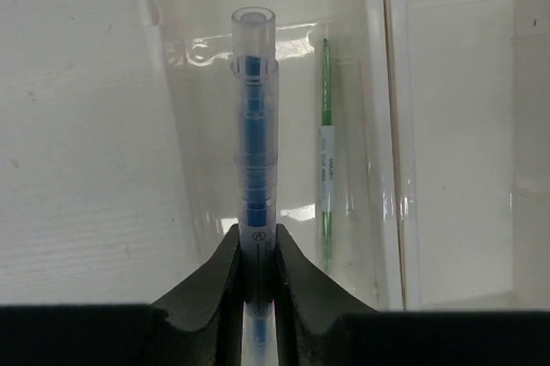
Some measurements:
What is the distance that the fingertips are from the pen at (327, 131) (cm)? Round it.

9

